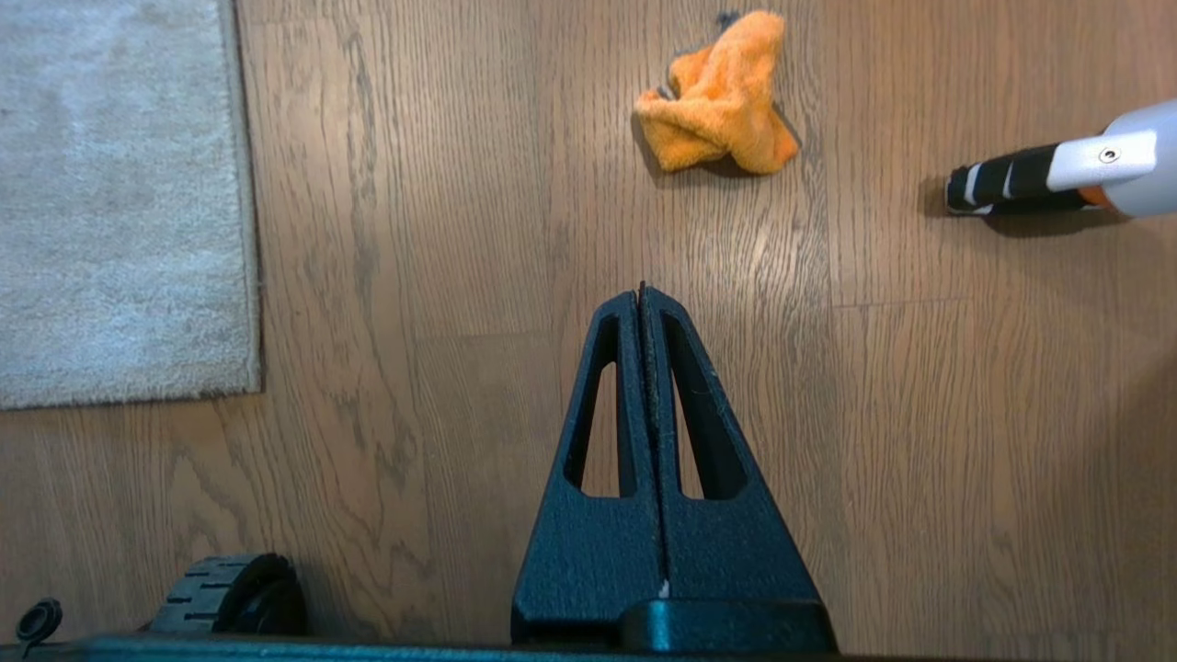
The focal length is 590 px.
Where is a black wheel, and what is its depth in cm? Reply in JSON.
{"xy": [231, 592], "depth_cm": 45.7}
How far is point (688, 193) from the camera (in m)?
0.53
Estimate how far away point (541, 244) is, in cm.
53.1
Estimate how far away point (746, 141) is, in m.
0.47
